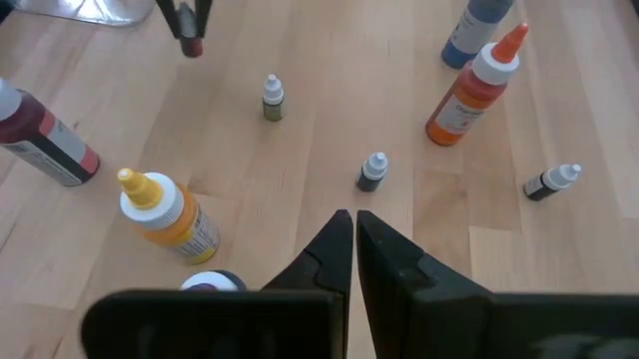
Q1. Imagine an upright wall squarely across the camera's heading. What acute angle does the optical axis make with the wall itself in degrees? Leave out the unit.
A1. 26

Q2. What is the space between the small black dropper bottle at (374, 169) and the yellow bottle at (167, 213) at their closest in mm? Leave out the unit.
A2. 115

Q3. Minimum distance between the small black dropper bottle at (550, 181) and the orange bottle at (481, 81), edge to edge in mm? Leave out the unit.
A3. 69

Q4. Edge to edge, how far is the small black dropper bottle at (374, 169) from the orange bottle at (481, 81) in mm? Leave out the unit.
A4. 71

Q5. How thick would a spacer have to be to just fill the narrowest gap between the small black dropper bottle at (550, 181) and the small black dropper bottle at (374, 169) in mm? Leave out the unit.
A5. 135

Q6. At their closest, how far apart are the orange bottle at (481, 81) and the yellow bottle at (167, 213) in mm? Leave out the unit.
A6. 198

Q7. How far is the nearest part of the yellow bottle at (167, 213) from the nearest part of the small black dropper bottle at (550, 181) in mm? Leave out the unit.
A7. 259

